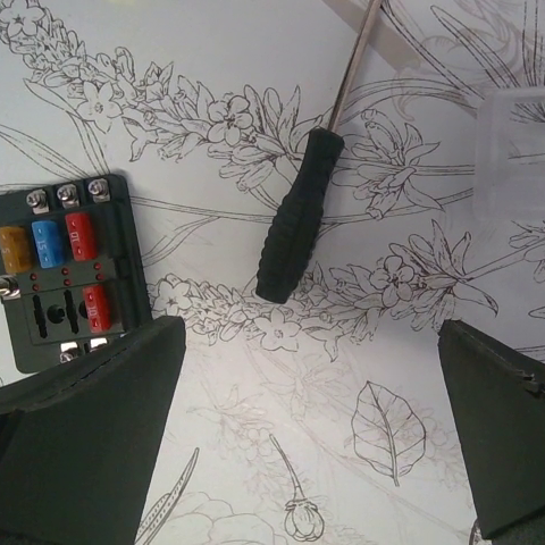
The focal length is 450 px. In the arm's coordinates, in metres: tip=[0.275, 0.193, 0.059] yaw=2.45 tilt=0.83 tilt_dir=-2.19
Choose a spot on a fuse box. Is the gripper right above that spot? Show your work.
Fuse box: at (68, 284)
Going straight down, the gripper lands at: (316, 309)
Error right in the image: about -0.105 m
Error up in the image: about 0.013 m
Image right, in the arm's axes = (cos(yaw), sin(yaw)) = (cos(2.45), sin(2.45)) = (-0.770, 0.638)
Image up, in the arm's axes = (-sin(yaw), cos(yaw)) = (-0.638, -0.770)
Move = error right * image right + error up * image up = -0.105 * (-0.770, 0.638) + 0.013 * (-0.638, -0.770) = (0.073, -0.077) m
Target = tip + move = (0.275, 0.193) + (0.073, -0.077) = (0.348, 0.116) m
Length of the move = sqrt(0.073^2 + (-0.077)^2) = 0.106 m
Lined up (within 0.02 m)? 0.106 >= 0.02, so no
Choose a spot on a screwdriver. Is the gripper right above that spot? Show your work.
Screwdriver: at (298, 218)
Going straight down, the gripper lands at: (316, 309)
Error right in the image: about -0.006 m
Error up in the image: about 0.040 m
Image right, in the arm's axes = (cos(yaw), sin(yaw)) = (cos(2.45), sin(2.45)) = (-0.770, 0.638)
Image up, in the arm's axes = (-sin(yaw), cos(yaw)) = (-0.638, -0.770)
Move = error right * image right + error up * image up = -0.006 * (-0.770, 0.638) + 0.040 * (-0.638, -0.770) = (-0.021, -0.035) m
Target = tip + move = (0.275, 0.193) + (-0.021, -0.035) = (0.254, 0.158) m
Length of the move = sqrt((-0.021)^2 + (-0.035)^2) = 0.041 m
Lined up (within 0.02 m)? 0.041 >= 0.02, so no
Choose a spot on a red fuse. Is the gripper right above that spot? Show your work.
Red fuse: at (81, 232)
Going straight down, the gripper lands at: (316, 309)
Error right in the image: about -0.092 m
Error up in the image: about 0.034 m
Image right, in the arm's axes = (cos(yaw), sin(yaw)) = (cos(2.45), sin(2.45)) = (-0.770, 0.638)
Image up, in the arm's axes = (-sin(yaw), cos(yaw)) = (-0.638, -0.770)
Move = error right * image right + error up * image up = -0.092 * (-0.770, 0.638) + 0.034 * (-0.638, -0.770) = (0.049, -0.085) m
Target = tip + move = (0.275, 0.193) + (0.049, -0.085) = (0.324, 0.108) m
Length of the move = sqrt(0.049^2 + (-0.085)^2) = 0.098 m
Lined up (within 0.02 m)? 0.098 >= 0.02, so no
